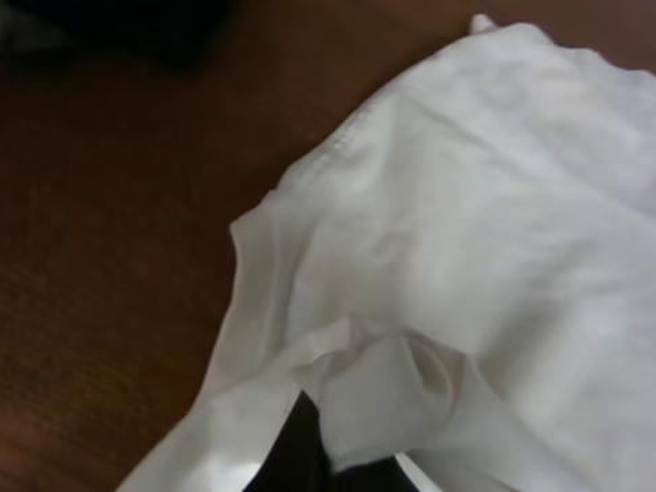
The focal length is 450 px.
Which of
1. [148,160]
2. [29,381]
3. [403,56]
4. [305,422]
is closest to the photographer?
[305,422]

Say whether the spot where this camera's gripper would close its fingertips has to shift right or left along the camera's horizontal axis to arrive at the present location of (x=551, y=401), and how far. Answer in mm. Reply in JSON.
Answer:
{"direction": "right", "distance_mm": 88}

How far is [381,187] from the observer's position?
19.8cm

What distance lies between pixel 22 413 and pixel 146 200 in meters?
0.084

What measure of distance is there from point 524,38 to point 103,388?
268 mm

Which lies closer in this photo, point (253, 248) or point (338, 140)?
point (253, 248)

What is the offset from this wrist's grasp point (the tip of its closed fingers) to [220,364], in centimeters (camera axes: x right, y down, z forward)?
(-3.9, 0.8, 6.3)

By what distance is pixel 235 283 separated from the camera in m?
0.169

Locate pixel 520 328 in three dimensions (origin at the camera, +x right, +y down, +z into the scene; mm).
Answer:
(80, 35, 184)

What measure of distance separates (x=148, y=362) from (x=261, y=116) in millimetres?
115

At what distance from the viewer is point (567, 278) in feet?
0.646

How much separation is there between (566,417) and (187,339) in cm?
14.9

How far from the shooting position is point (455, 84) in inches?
9.08

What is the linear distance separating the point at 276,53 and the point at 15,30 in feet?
0.351

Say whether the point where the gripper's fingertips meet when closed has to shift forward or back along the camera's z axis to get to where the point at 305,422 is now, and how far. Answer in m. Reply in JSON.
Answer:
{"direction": "back", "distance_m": 0.022}

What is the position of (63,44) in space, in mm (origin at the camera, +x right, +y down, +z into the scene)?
(-112, -86, 189)

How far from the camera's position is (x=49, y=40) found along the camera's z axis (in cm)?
18.2

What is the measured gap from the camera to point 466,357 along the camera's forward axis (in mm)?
173

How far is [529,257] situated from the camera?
0.649 ft

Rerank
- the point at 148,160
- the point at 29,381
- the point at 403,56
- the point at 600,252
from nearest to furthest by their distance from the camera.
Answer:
the point at 29,381 < the point at 148,160 < the point at 600,252 < the point at 403,56

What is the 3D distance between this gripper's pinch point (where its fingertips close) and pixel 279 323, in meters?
0.074

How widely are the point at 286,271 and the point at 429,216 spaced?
69mm

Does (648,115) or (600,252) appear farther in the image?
(648,115)

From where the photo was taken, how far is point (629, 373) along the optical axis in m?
0.184

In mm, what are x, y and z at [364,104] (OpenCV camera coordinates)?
(18, -69, 215)

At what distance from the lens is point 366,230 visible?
189mm

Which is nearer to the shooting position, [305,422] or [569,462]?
[305,422]
